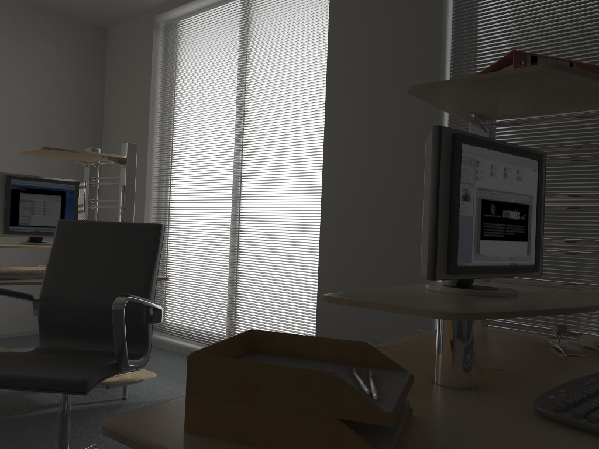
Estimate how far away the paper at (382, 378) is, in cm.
82.8
